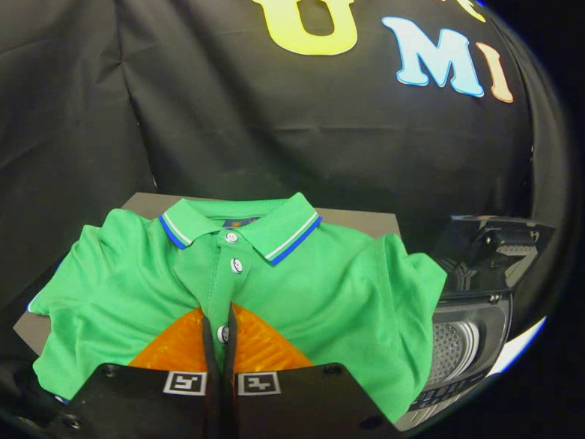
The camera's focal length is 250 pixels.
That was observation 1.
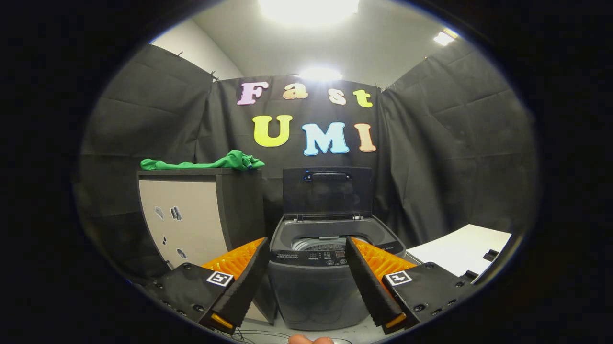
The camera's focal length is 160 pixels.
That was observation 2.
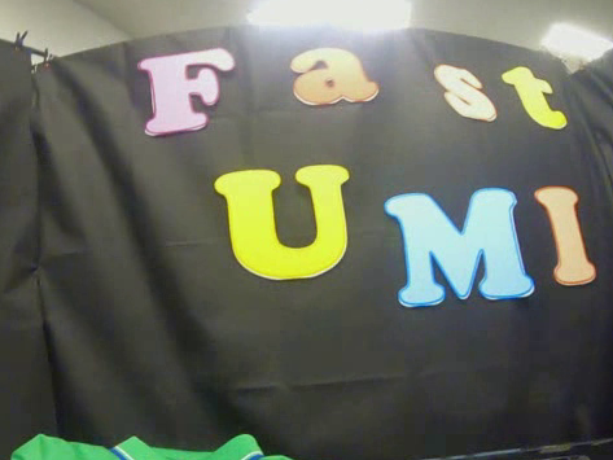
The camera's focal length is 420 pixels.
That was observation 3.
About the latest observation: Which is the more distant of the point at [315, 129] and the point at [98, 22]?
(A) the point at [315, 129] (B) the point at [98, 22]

(B) the point at [98, 22]

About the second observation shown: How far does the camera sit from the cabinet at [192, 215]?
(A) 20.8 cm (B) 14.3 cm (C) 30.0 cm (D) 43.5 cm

(C) 30.0 cm

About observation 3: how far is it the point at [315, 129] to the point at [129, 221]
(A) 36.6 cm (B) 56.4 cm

(B) 56.4 cm

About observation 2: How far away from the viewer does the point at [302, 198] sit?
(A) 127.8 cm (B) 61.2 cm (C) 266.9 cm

(B) 61.2 cm

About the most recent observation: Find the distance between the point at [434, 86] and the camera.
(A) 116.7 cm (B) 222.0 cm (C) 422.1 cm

(A) 116.7 cm

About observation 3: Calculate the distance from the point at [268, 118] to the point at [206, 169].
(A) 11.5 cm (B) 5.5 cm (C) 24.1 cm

(C) 24.1 cm

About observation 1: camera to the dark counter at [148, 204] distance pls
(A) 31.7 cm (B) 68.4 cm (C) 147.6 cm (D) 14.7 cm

(A) 31.7 cm

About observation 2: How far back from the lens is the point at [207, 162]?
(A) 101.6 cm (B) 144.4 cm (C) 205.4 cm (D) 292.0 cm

(A) 101.6 cm

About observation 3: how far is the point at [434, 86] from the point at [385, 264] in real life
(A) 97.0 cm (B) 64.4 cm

(B) 64.4 cm

